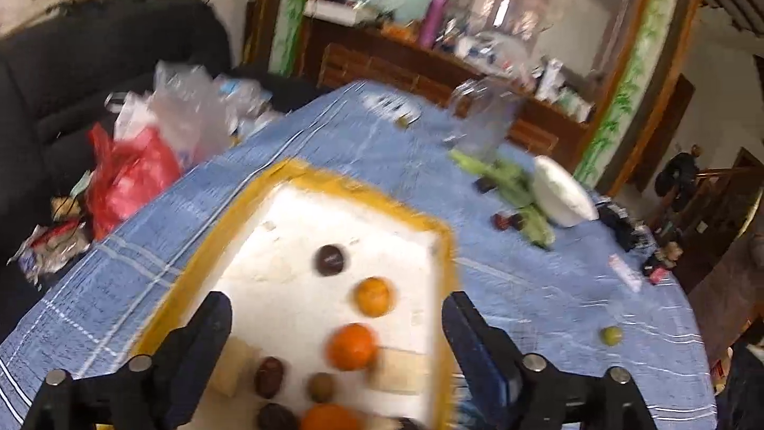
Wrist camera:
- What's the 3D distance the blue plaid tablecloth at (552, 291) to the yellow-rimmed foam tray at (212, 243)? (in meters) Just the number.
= 0.38
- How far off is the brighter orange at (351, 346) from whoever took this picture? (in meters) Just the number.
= 0.20
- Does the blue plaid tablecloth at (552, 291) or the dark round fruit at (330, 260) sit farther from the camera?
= blue plaid tablecloth
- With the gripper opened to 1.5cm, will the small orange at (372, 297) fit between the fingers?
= Nope.
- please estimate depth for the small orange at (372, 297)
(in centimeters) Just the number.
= 24
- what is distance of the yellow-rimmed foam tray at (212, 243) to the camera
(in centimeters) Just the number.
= 22
